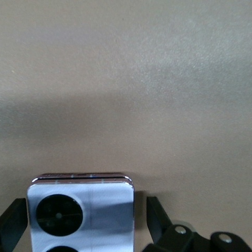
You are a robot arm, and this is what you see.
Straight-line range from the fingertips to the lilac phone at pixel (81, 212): 2.7 cm.
